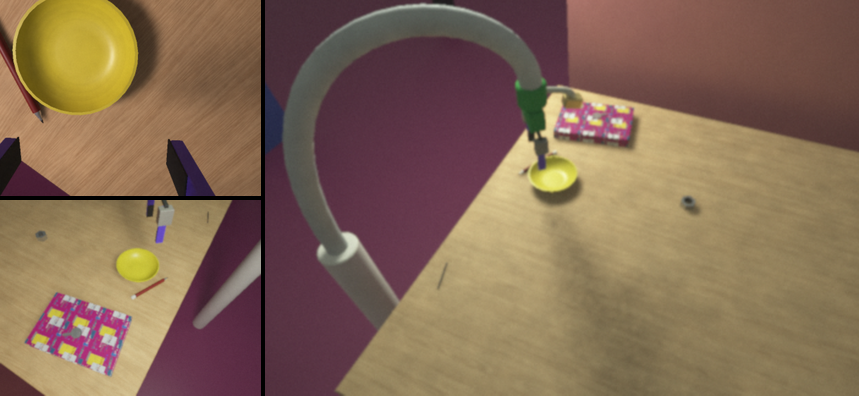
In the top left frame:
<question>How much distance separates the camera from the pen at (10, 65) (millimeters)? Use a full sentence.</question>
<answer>Seen from the camera, the pen at (10, 65) lies at a depth of 240 millimeters.</answer>
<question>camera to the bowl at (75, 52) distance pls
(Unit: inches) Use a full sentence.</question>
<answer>The bowl at (75, 52) is at a depth of 9.7 inches.</answer>
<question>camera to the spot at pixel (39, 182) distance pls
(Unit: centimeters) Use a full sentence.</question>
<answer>The range from the camera to the spot at pixel (39, 182) is 130.5 centimeters.</answer>
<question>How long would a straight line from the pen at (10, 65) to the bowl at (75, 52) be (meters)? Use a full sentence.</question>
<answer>The distance of the pen at (10, 65) from the bowl at (75, 52) is about 0.073 meters.</answer>
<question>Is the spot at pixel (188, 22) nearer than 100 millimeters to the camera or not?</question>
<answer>no</answer>
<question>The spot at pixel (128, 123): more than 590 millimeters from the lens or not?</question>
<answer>no</answer>
